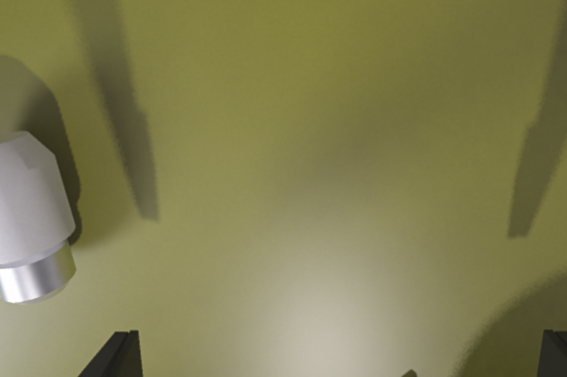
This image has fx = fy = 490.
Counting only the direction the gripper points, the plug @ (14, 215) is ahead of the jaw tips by 0.01 metres.
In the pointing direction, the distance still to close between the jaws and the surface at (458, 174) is 0.03 metres.
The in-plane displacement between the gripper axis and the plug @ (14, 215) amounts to 0.07 metres left and 0.03 metres up.
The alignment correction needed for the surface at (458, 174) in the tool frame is 0.03 metres right and 0.03 metres up.
